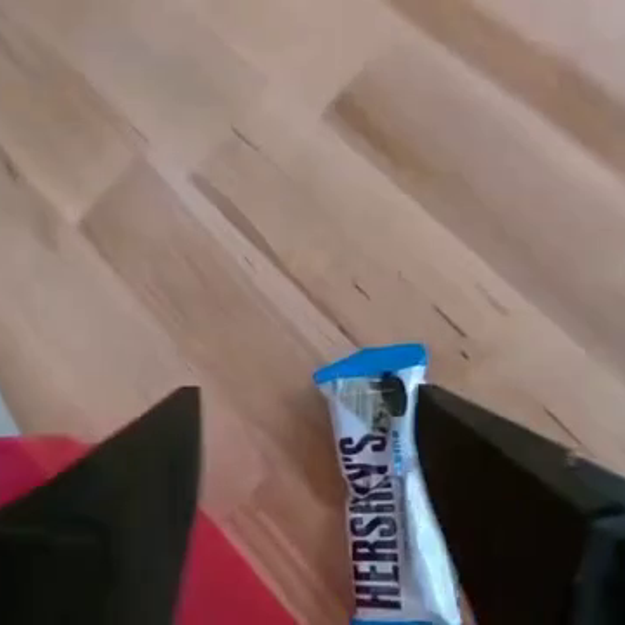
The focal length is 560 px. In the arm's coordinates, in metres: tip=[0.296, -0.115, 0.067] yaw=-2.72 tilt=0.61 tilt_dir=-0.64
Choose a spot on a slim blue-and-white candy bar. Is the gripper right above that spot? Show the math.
Slim blue-and-white candy bar: at (377, 506)
Going straight down, the gripper lands at: (362, 407)
Offset right in the picture ≈ 0.003 m
Offset up in the picture ≈ -0.029 m
Picture right, in the arm's axes = (cos(yaw), sin(yaw)) = (cos(-2.72), sin(-2.72)) = (-0.912, -0.409)
Picture up, in the arm's axes = (-sin(yaw), cos(yaw)) = (0.409, -0.912)
Move = offset right · picture right + offset up · picture up = 0.003 · (-0.912, -0.409) + (-0.029) · (0.409, -0.912) = (-0.015, 0.025) m
Goal = tip + move = (0.296, -0.115) + (-0.015, 0.025) = (0.281, -0.090) m
Distance to move = √((-0.015)² + 0.025²) = 0.029 m
Lined up (within 0.02 m)? 0.029 ≥ 0.02, so no
